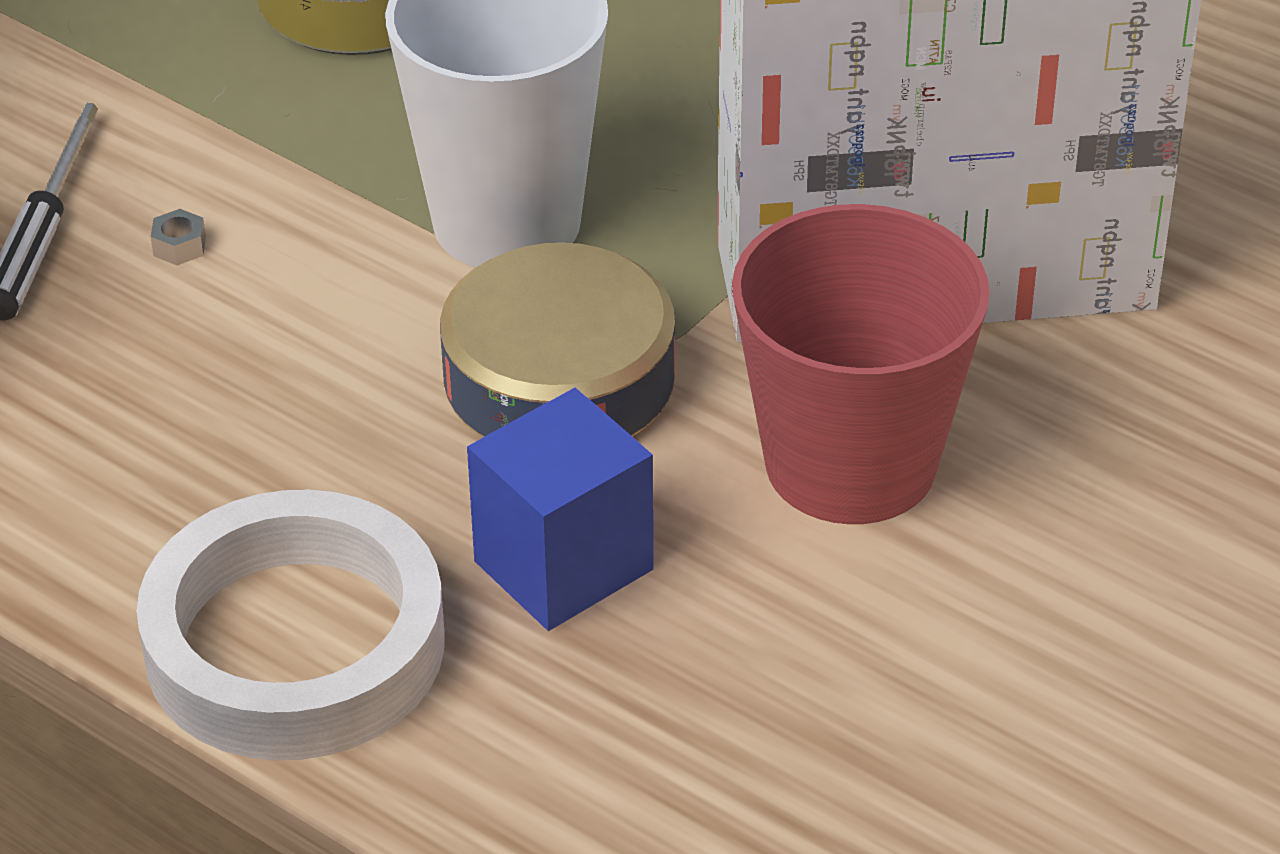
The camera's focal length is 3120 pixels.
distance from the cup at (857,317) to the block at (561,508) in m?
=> roughly 0.151 m
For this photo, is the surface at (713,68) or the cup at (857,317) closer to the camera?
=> It looks like the cup at (857,317) is nearer.
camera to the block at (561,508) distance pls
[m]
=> It's roughly 1.027 m from the lens.
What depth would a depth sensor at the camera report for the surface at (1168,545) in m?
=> 1.089 m from the camera.
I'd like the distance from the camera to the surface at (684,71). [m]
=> Its depth is about 1.284 m.
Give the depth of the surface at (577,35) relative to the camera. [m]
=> Estimated at 1.177 m.
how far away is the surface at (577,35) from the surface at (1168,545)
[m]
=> They're about 0.294 m apart.
